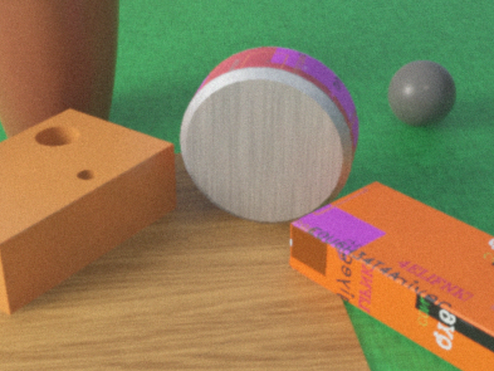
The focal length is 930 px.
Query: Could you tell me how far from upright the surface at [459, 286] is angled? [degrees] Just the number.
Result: 90
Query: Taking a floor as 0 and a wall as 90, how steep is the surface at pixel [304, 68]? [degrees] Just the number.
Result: 24
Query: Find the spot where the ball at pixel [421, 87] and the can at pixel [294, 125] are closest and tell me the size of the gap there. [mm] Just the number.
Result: 89
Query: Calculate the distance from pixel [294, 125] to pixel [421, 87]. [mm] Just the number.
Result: 137
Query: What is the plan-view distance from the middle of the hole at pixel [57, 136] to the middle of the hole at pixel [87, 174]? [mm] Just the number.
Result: 48
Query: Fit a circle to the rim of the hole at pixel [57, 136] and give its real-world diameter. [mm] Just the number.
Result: 24
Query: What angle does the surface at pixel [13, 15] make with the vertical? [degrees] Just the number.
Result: 2
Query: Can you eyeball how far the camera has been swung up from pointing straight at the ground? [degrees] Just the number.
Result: 61
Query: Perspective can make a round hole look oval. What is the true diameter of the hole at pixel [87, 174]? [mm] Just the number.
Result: 10
